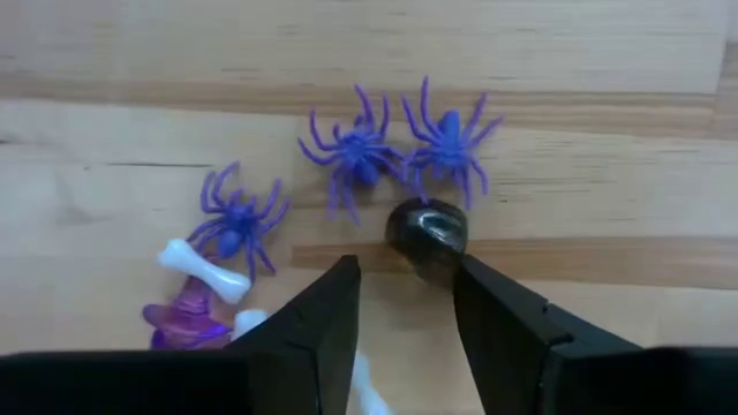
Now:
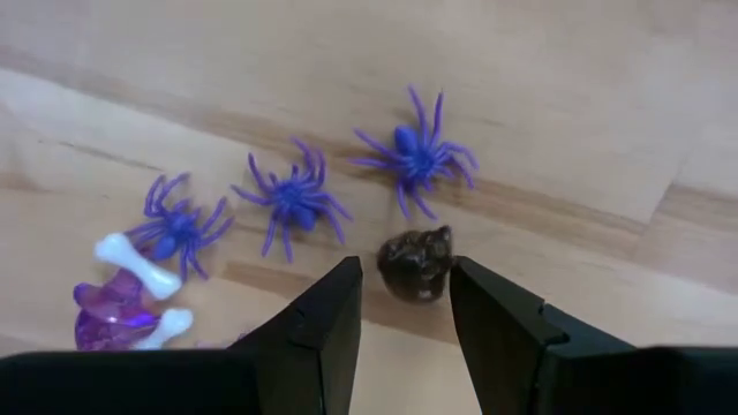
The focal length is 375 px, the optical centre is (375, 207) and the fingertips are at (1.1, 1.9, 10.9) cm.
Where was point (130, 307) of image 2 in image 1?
[201, 322]
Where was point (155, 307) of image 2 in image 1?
[226, 314]
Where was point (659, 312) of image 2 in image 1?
out of view
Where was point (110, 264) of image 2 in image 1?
[177, 271]
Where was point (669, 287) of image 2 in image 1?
out of view
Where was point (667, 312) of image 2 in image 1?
out of view
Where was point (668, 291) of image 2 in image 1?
out of view
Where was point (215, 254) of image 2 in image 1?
[278, 240]
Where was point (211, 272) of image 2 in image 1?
[278, 262]
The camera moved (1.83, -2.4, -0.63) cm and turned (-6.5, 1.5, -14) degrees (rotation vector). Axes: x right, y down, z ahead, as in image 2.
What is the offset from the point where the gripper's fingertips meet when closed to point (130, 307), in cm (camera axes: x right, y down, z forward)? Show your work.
Same point in image 1: (201, 322)
Lens distortion: small
Without the rotation = (201, 322) rotated by (6.5, -1.5, 14) degrees = (175, 233)
Disparity in y = 233 - 307 = -74 px
Pixels from centre = 233 - 207 = 26 px
Depth = (focal length * move down - pixels from centre * move ahead) / disparity = (375 * (-2.4) - 26 * (-0.63)) / (-74) = (-900 - (-16.38)) / (-74) = -883.62 / (-74) = 11.9 cm
Right of the camera = (x - centre x) * depth / focal length = (130 - 375) * 11.9 / 375 = -7.8 cm
Down from the camera = (y - centre y) * depth / focal length = (307 - 207) * 11.9 / 375 = 3.2 cm
Offset = (right, down, depth) - fingertips = (-7.8, 3.2, 11.9) - (1.1, 1.9, 10.9) = (-8.9, 1.3, 1.0) cm
If I closed now, would that point be between the fingertips? no
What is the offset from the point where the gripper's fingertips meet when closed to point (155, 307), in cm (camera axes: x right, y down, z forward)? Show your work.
Same point in image 1: (226, 314)
Lens distortion: small
Without the rotation = (226, 314) rotated by (6.5, -1.5, 14) degrees = (201, 231)
Disparity in y = 231 - 307 = -76 px
Pixels from centre = 231 - 207 = 24 px
Depth = (focal length * move down - pixels from centre * move ahead) / disparity = (375 * (-2.4) - 24 * (-0.63)) / (-76) = (-900 - (-15.12)) / (-76) = -884.88 / (-76) = 11.6 cm
Right of the camera = (x - centre x) * depth / focal length = (155 - 375) * 11.6 / 375 = -6.8 cm
Down from the camera = (y - centre y) * depth / focal length = (307 - 207) * 11.6 / 375 = 3.1 cm
Offset = (right, down, depth) - fingertips = (-6.8, 3.1, 11.6) - (1.1, 1.9, 10.9) = (-7.9, 1.2, 0.7) cm
If I closed now, would that point be between the fingertips? no
